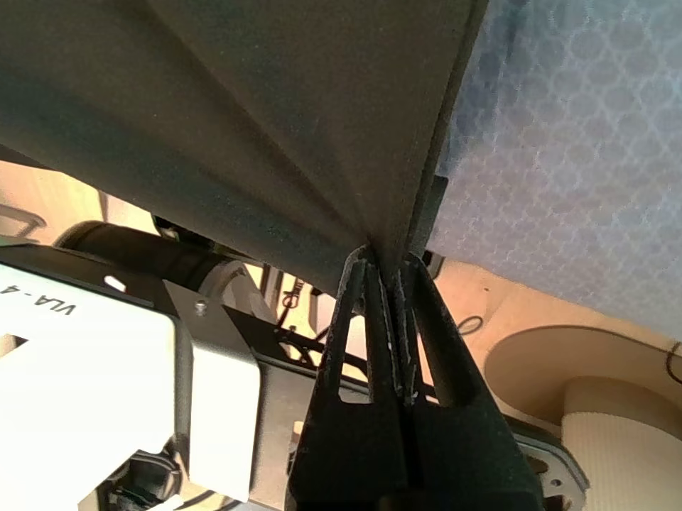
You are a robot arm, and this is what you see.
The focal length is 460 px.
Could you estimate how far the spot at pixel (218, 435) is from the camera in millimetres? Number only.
328
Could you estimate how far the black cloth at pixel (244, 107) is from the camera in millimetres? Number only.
138
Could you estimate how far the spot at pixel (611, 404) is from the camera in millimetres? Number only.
956
